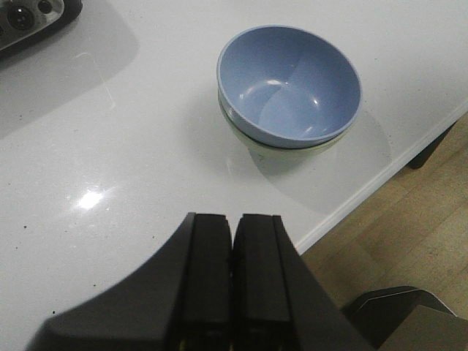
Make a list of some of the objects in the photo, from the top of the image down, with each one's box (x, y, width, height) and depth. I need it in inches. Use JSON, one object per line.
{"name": "silver black electronic device", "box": [0, 0, 82, 57], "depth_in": 16.3}
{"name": "blue bowl", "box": [217, 26, 144, 122], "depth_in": 15.0}
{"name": "light green bowl", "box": [219, 103, 130, 56], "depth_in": 12.3}

